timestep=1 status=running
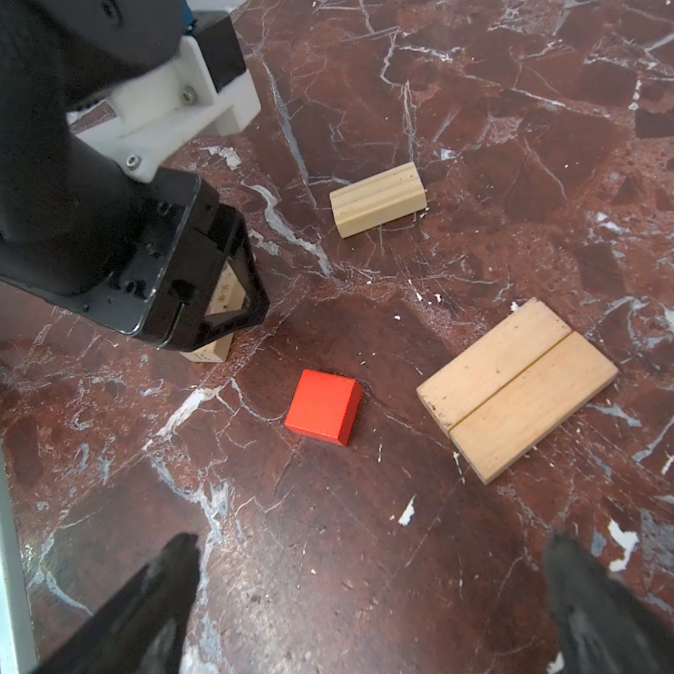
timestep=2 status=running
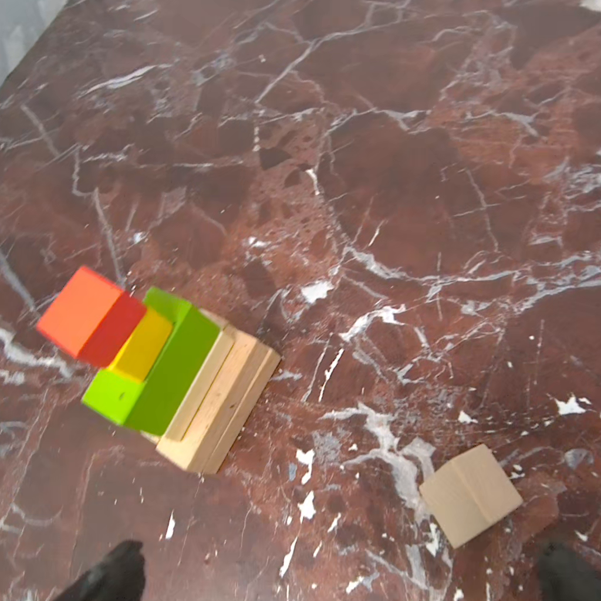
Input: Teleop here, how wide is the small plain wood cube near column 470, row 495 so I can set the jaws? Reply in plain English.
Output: That'd be about 3.9 cm.
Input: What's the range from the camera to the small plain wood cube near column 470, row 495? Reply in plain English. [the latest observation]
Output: 17.6 cm from the camera.
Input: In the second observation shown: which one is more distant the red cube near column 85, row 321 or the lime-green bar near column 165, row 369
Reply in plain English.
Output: The lime-green bar is deeper.
